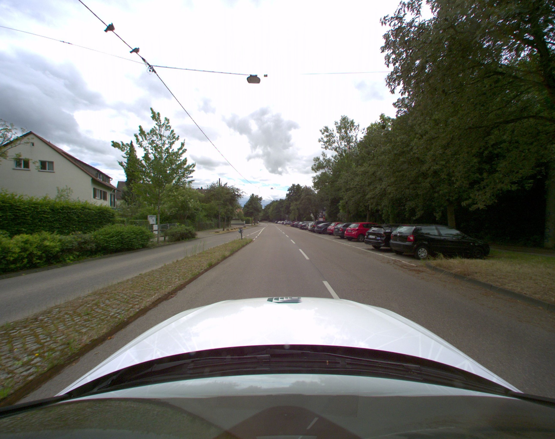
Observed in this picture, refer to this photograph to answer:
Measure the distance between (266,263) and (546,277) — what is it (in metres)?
7.14

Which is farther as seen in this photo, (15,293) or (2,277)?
(2,277)

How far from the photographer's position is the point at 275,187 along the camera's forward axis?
1476 inches

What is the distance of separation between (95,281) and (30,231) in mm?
7816

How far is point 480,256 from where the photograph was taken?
8.64 m

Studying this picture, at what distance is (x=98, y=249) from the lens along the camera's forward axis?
9.24 meters

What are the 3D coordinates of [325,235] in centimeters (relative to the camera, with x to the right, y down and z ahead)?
(485, 186, 2257)

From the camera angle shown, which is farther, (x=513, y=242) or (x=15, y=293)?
(x=513, y=242)

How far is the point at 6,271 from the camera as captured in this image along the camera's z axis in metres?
6.06

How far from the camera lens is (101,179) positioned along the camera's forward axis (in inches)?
1277

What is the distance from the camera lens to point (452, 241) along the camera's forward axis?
839 centimetres

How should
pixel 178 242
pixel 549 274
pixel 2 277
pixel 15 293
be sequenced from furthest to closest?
pixel 178 242, pixel 2 277, pixel 549 274, pixel 15 293

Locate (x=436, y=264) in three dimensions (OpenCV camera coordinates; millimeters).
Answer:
(4865, 1429, 6508)

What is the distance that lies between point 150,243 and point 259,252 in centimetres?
690

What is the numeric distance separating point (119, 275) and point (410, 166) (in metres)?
13.1

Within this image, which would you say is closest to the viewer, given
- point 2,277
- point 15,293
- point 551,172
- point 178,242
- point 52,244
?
point 15,293

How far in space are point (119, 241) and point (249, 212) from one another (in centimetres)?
5331

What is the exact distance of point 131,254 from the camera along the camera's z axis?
402 inches

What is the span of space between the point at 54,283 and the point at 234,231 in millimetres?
26023

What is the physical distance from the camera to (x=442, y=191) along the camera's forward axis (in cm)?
983

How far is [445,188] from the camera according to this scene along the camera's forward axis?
35.9ft

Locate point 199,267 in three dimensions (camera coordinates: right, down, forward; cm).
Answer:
(-258, 152, 654)
